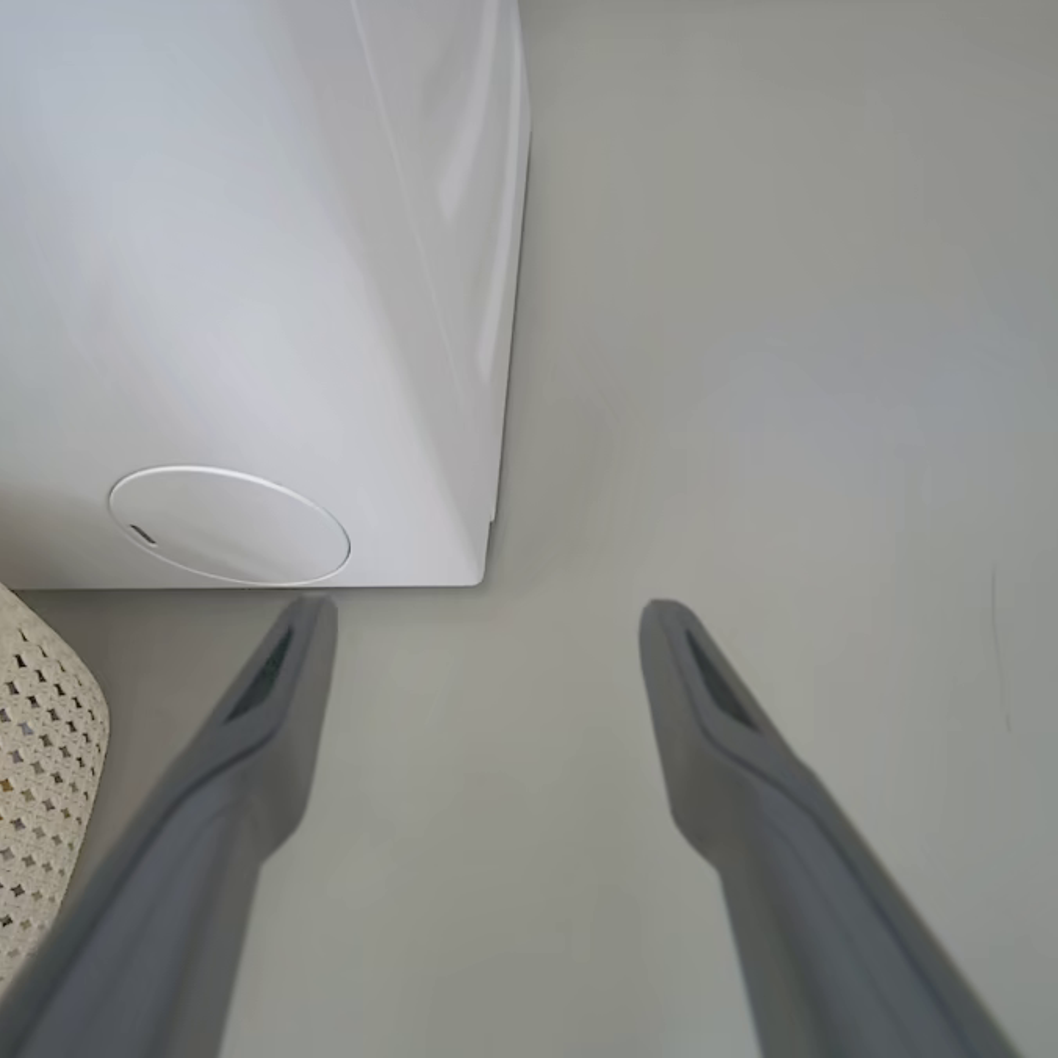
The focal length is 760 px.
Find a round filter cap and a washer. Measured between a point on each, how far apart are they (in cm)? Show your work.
Round filter cap: at (230, 528), depth ~ 33.8 cm
Washer: at (89, 246), depth ~ 21.1 cm
Gap in the image plane ~ 8.4 cm
Depth gap = 33.8 - 21.1 = 12.7 cm
Total distance = sqrt(gap in the image plane**2 + depth gap**2) = sqrt(8.4**2 + 12.7**2) = 15.2 cm
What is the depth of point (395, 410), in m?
0.260
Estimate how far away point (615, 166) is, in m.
0.553
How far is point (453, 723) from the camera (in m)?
0.362
